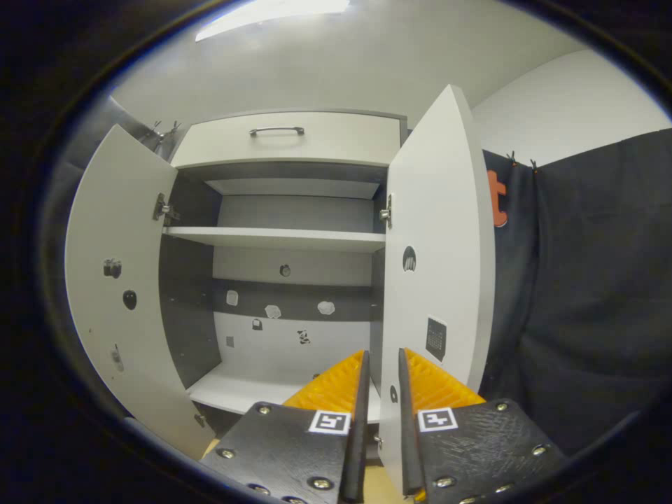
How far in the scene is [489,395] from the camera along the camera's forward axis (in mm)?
666

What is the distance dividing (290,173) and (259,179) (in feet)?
0.329

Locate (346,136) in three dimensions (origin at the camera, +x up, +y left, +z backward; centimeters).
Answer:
(26.7, -1.0, -40.6)

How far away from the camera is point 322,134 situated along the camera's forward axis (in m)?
0.404

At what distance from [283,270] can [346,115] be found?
1.651 feet

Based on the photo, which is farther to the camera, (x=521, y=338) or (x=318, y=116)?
(x=521, y=338)

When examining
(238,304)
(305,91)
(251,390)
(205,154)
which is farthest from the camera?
(305,91)

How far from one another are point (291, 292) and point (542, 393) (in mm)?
1162

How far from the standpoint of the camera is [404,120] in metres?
0.425

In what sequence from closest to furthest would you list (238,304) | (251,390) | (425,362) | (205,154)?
(425,362)
(205,154)
(251,390)
(238,304)

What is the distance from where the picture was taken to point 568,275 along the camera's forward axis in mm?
544

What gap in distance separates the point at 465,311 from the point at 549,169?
3.989 ft

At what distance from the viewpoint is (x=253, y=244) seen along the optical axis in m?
0.573

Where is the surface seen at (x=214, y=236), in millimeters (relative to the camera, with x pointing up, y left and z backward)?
(38, 275, -457)

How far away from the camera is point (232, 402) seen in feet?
1.348

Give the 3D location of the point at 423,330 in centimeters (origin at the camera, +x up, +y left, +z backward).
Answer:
(-9.0, -8.4, -20.1)

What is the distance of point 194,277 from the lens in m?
0.542

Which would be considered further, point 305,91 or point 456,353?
point 305,91

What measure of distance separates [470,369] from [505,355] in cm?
92.3

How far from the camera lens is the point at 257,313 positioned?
65.0 cm

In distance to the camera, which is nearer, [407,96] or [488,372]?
[488,372]

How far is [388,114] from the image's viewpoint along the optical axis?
0.426m

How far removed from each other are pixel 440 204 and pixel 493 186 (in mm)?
806
